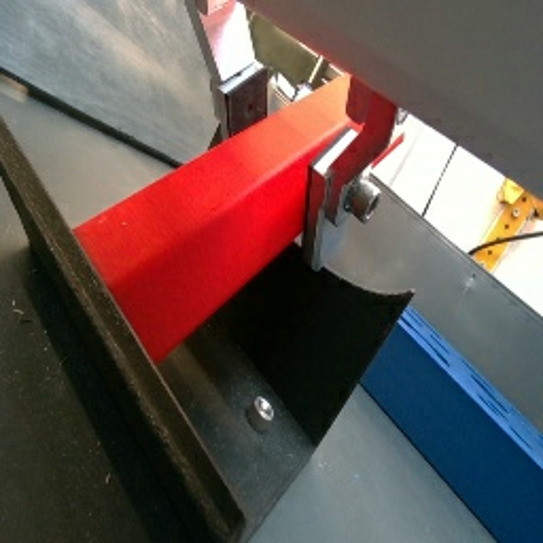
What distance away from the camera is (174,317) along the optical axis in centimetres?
10.1

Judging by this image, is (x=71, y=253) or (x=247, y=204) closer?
(x=71, y=253)

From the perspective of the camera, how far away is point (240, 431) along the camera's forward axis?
4.97 inches

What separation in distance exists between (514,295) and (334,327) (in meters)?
0.472

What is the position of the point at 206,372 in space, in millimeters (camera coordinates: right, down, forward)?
(-25, 32, 138)

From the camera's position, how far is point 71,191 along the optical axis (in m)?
0.185

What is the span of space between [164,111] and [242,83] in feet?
0.874

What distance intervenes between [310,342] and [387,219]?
45.8cm

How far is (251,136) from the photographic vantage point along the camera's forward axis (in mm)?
121

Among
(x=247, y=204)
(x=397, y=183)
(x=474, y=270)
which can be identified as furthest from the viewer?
(x=397, y=183)

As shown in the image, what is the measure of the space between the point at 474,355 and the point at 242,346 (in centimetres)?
45.5

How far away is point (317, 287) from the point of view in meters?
0.152

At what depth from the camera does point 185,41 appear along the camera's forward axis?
41.5cm

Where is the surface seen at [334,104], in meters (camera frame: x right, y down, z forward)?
(0.028, -0.050, 0.133)

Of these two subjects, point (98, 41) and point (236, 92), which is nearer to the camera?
point (236, 92)

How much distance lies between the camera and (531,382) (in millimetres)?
455

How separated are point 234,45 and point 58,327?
0.334 ft

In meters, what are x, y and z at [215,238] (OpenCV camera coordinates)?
(-0.015, -0.007, 0.101)

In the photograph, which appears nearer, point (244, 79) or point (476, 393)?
point (244, 79)

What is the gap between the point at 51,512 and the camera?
0.076 m

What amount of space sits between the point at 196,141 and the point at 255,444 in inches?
13.48

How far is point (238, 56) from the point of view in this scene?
0.433ft

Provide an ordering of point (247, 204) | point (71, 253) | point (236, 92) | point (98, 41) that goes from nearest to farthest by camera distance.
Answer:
point (71, 253), point (247, 204), point (236, 92), point (98, 41)
